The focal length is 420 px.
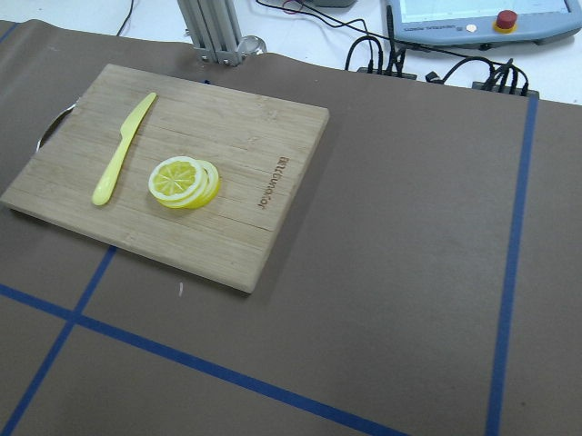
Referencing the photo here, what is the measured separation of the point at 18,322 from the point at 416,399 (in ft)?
1.278

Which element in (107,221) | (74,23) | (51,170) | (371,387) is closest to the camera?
(371,387)

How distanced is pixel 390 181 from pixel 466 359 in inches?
7.54

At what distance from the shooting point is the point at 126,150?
0.495 meters

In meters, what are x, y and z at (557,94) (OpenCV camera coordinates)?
(0.388, -0.179, 0.611)

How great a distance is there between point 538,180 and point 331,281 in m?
0.240

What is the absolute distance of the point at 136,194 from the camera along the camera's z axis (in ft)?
1.530

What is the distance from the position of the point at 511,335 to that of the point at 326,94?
1.109 ft

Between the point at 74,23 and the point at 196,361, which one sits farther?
the point at 74,23

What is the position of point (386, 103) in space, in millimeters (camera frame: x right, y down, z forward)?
(115, -138, 510)

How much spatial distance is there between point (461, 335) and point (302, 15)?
63.6 centimetres

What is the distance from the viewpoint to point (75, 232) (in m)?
0.465

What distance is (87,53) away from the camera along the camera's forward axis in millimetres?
631

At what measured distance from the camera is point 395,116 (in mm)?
498

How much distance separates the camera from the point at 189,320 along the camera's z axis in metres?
0.404

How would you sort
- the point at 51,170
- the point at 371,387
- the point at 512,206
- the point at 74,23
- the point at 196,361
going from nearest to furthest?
the point at 371,387 < the point at 196,361 < the point at 512,206 < the point at 51,170 < the point at 74,23

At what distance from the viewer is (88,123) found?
0.533 metres

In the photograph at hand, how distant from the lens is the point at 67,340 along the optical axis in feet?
1.341

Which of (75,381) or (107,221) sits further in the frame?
(107,221)

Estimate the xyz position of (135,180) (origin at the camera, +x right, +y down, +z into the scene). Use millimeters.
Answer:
(-178, -41, 477)

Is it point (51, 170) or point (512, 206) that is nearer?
point (512, 206)

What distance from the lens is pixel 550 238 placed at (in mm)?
402

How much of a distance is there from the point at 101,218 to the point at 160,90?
0.193m
